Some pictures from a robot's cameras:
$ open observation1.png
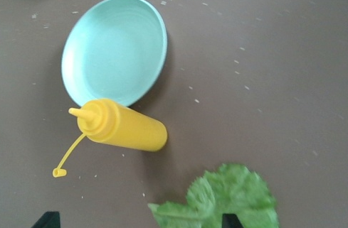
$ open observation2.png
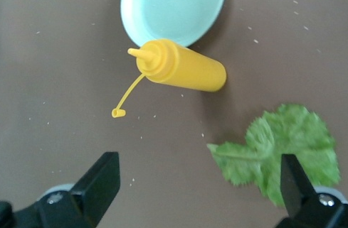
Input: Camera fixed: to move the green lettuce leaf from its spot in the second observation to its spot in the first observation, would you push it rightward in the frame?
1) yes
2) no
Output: 2) no
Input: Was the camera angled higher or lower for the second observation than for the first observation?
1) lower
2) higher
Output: 1) lower
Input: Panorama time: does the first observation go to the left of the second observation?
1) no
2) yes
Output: 1) no
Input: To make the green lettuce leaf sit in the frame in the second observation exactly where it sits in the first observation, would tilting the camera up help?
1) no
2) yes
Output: 2) yes
